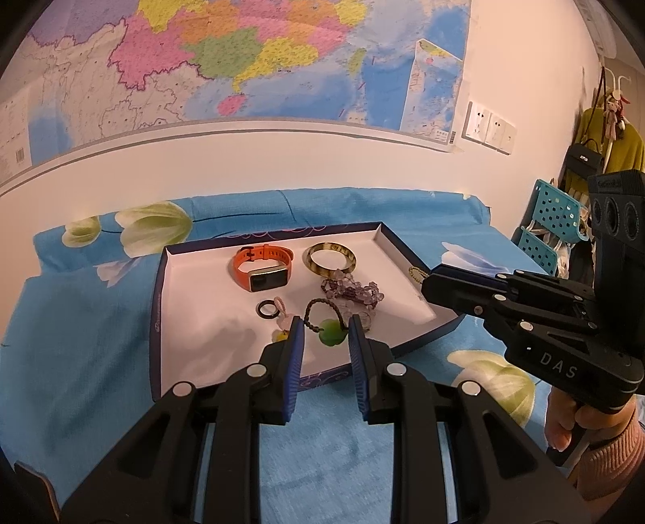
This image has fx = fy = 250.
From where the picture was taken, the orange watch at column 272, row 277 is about 25 centimetres away.
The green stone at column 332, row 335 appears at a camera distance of 13 centimetres.
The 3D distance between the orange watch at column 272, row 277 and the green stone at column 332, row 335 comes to 14 centimetres.
